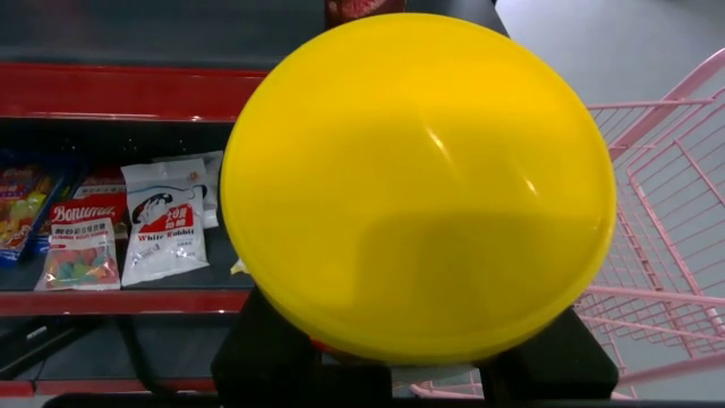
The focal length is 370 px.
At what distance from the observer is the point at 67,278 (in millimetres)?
593

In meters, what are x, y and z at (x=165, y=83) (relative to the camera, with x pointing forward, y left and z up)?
(0.278, 0.147, 0.092)

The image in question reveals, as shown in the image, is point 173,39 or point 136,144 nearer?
point 173,39

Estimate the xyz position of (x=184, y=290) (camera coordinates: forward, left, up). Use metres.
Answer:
(0.601, 0.288, -0.140)

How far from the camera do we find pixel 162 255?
2.000 feet

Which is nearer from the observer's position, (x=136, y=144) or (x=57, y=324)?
(x=136, y=144)

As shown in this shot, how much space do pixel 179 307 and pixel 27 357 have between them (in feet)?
1.844

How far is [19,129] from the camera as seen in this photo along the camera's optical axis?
0.694 m

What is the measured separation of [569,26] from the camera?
2.383m

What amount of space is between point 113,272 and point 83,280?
1.82 inches

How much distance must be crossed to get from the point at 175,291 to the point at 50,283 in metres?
0.196

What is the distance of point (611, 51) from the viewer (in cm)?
226.1

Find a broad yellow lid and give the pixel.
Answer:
(419, 181)

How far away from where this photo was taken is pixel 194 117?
0.289 meters

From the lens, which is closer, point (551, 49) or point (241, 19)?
point (241, 19)

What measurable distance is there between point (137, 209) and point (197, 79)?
0.449m

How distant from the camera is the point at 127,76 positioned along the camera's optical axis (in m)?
0.275

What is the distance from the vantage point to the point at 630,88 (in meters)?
2.066
